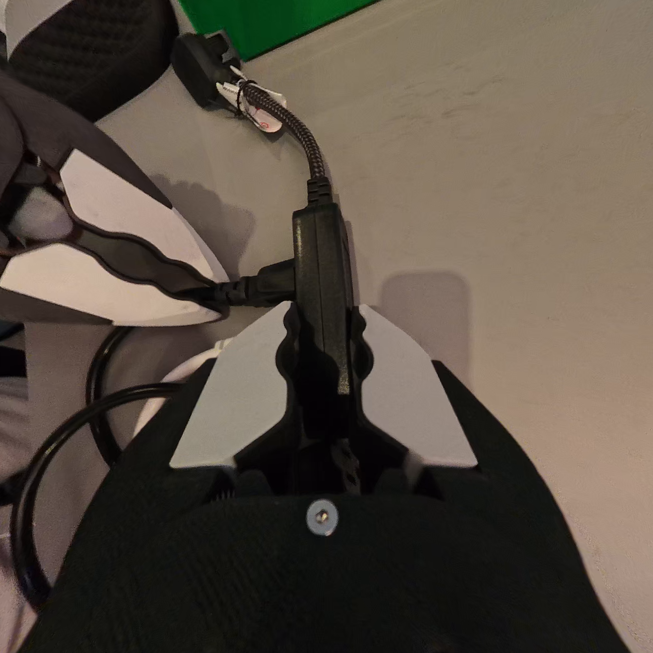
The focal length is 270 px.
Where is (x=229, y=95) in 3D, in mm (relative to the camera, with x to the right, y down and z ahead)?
(-69, -164, 195)

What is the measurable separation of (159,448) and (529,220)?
0.19 m

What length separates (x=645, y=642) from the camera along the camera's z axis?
0.11m

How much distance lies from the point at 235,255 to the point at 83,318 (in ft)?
0.31

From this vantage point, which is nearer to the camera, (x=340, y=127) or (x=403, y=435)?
(x=403, y=435)

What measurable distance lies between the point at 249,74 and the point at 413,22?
0.13 m

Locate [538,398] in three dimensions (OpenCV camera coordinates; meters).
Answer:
(0.105, 0.036, 0.135)

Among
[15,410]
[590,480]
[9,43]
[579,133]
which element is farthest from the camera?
[9,43]

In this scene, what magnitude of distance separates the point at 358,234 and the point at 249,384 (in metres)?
0.12

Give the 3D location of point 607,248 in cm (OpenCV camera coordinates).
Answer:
(14.3, -4.0, 13.9)

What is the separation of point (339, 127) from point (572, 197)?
14.7 cm

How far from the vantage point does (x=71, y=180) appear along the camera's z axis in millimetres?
119

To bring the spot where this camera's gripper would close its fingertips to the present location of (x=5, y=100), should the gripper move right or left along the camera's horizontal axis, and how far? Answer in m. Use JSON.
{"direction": "left", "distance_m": 0.121}

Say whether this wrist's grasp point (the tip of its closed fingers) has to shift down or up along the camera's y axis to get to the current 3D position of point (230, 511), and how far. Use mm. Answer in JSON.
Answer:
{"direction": "down", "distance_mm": 41}

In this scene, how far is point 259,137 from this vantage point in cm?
20.6

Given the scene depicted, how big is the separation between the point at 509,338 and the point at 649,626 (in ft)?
0.41

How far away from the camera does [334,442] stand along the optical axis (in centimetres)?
12.2

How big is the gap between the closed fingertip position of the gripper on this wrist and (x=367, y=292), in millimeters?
36

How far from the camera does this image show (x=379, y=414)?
7.5 centimetres

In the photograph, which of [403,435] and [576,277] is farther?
[576,277]

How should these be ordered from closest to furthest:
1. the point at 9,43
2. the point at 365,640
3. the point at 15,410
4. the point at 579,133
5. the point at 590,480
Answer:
the point at 365,640, the point at 590,480, the point at 579,133, the point at 15,410, the point at 9,43

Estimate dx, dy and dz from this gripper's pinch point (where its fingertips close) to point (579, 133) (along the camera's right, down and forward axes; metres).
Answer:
(0.141, -0.101, 0.006)

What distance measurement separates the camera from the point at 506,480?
0.196ft

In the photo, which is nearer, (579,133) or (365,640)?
(365,640)

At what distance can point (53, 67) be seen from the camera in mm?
249

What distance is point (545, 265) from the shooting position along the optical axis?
0.14 meters

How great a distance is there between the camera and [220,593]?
0.136 feet
